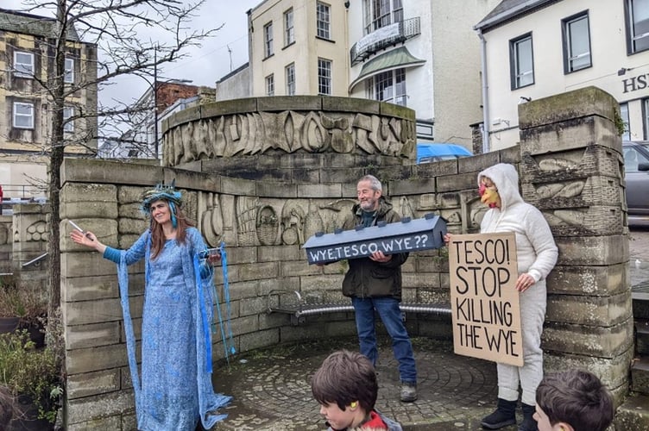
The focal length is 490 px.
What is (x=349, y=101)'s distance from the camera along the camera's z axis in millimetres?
7172

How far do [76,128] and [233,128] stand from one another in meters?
2.18

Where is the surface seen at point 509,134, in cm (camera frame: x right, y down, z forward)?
(748, -330, 1997)

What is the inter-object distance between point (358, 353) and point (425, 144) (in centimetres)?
1752

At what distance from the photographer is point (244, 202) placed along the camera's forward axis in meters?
6.09

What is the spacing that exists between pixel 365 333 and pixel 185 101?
2325cm

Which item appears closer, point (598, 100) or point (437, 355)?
point (598, 100)

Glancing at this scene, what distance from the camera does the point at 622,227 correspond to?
13.7ft

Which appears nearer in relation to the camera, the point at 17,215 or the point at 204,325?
the point at 204,325

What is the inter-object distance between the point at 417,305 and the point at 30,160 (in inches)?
272

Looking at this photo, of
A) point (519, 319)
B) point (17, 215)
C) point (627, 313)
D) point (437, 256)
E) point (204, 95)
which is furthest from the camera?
point (204, 95)

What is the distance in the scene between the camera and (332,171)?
696cm

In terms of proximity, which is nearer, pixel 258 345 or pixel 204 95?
pixel 258 345

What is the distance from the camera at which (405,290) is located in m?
6.54

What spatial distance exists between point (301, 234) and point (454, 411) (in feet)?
10.8

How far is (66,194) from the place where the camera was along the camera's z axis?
13.9ft

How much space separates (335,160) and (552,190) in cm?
356

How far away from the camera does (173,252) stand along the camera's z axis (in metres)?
4.04

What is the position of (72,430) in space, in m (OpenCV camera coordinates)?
(-2.11, 1.80, 4.14)

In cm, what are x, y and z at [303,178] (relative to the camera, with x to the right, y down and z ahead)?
(-30, -53, 693)

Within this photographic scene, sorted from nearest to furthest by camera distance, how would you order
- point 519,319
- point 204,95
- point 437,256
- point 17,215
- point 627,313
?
1. point 519,319
2. point 627,313
3. point 437,256
4. point 17,215
5. point 204,95

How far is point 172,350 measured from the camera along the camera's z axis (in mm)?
4020

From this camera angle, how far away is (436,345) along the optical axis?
20.1ft
